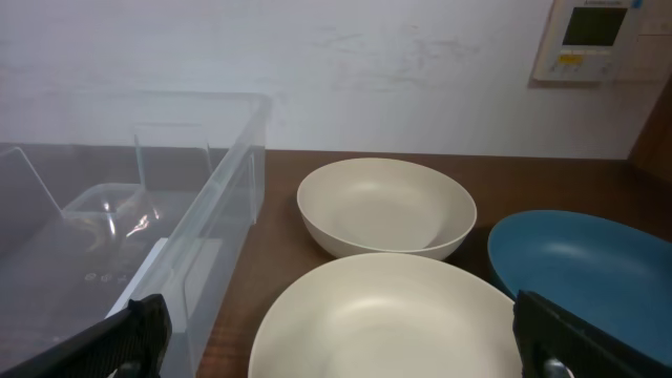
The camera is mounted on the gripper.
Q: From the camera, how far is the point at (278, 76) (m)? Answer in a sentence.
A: The z-distance from the camera to the point at (278, 76) is 0.565 meters.
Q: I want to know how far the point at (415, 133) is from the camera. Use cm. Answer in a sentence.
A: The point at (415, 133) sits 60.7 centimeters from the camera.
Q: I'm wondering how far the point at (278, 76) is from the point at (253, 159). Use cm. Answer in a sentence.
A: The real-world distance between the point at (253, 159) and the point at (278, 76) is approximately 26.9 centimeters.
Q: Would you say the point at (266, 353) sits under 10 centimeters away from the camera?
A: no
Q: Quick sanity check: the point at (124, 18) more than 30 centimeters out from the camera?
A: yes
